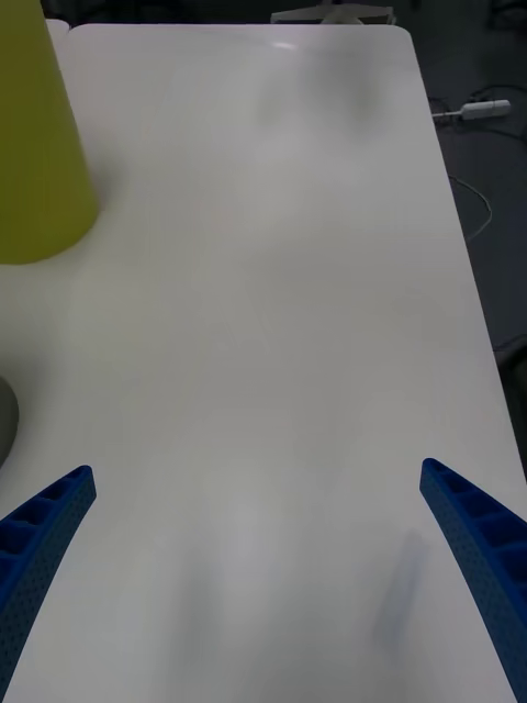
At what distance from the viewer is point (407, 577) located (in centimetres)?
31.2

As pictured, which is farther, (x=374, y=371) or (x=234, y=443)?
(x=374, y=371)

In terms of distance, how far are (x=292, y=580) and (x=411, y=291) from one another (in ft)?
0.972

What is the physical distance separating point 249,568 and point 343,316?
0.244 meters

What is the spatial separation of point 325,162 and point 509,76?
2.383 m

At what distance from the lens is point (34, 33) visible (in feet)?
1.122

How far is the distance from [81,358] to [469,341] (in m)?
0.373

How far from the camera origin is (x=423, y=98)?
0.629 m

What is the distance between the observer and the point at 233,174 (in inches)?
21.52

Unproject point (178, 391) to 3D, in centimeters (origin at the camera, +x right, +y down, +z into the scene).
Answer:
(-7.6, 3.4, 39.2)

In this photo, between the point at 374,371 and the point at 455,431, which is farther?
the point at 374,371

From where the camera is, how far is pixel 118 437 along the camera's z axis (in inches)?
14.59

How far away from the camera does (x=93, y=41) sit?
2.413ft

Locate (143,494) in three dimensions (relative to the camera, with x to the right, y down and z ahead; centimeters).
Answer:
(-9.5, 11.3, 34.6)

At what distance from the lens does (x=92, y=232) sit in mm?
498

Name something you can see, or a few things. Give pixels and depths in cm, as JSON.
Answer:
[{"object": "green bin", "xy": [38, 143], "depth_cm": 38.8}]

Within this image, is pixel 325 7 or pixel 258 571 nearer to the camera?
pixel 258 571

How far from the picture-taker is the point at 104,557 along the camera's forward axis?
32.3 centimetres
